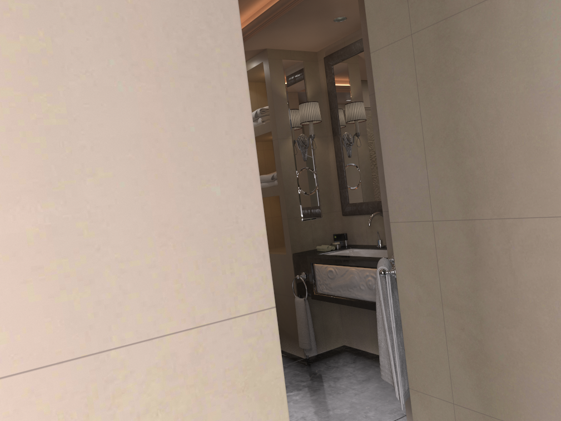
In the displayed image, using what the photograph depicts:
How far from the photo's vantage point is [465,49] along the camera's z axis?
1498mm

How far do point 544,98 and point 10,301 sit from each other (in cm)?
133

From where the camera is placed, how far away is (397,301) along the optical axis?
232 centimetres

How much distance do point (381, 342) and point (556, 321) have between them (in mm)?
1081

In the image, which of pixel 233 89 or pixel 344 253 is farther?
pixel 344 253

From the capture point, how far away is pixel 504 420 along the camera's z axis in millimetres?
1532

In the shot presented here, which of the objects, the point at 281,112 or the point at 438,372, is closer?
the point at 438,372

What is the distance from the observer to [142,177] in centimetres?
55

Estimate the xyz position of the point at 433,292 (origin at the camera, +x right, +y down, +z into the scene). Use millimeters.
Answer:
(532, 283, 1710)

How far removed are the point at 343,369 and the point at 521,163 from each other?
8.52ft

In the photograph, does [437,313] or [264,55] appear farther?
[264,55]

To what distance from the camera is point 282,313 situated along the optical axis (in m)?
4.19

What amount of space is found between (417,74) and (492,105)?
308mm

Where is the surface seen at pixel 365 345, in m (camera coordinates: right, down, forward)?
(0.68, 1.09, 3.97)

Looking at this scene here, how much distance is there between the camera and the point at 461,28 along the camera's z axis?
1502 millimetres

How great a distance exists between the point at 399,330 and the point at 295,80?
244cm

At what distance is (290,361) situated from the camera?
3944 millimetres

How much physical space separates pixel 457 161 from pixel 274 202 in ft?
10.4

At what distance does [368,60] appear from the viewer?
2.64m

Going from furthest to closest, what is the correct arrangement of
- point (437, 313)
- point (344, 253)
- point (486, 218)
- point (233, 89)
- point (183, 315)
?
1. point (344, 253)
2. point (437, 313)
3. point (486, 218)
4. point (233, 89)
5. point (183, 315)

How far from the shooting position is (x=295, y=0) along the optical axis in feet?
10.1

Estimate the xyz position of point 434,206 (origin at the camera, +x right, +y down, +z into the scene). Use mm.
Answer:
(520, -13, 1666)

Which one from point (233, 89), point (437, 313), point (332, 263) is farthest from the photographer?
point (332, 263)
